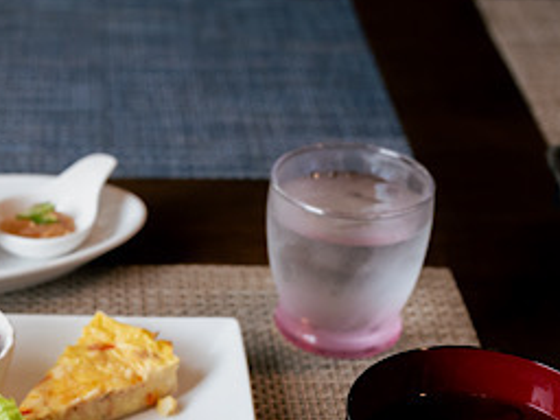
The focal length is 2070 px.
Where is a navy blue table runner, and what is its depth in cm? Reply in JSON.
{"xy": [40, 86], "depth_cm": 128.9}
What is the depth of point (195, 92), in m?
1.29
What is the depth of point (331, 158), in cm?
102.2
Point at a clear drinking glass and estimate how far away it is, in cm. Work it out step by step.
Pixel: (346, 243)
Opposite edges: (335, 355), (357, 145)
Size in the image = √((357 − 335)² + (355 − 145)²) = 211 px
Actual size ≈ 10.2 cm
Distance from the camera = focal length × actual size / size in the image = 2070 × 10.2 / 211 = 100.1 cm
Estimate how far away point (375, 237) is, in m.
0.97
